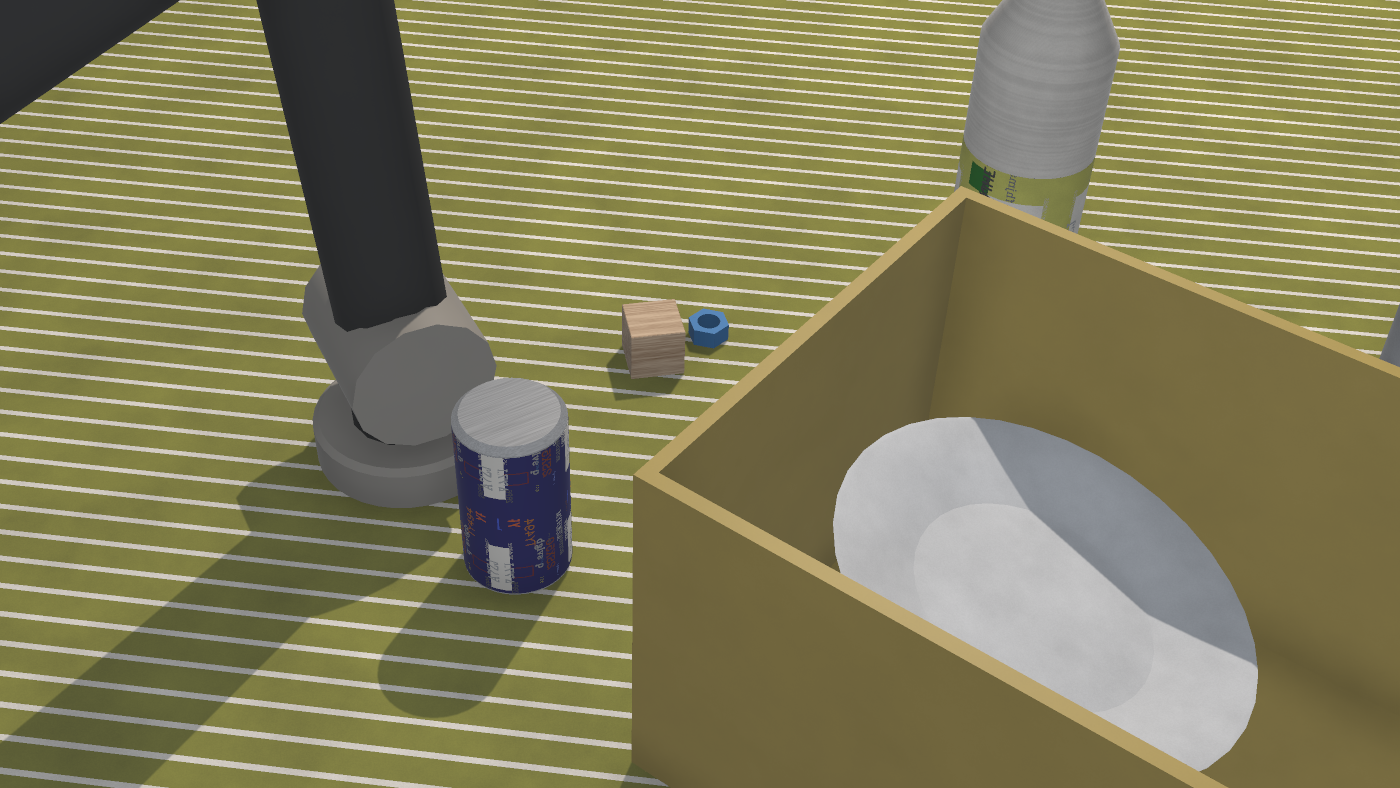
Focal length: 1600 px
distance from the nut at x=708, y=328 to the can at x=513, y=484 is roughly 281 millimetres
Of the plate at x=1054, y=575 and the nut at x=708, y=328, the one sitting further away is the nut.
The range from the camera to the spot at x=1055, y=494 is 897 millimetres.
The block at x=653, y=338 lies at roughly 1094 millimetres from the camera.
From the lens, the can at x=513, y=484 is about 898 millimetres away.
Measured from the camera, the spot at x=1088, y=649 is 826 millimetres away.
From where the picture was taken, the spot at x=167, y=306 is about 1158 millimetres away.
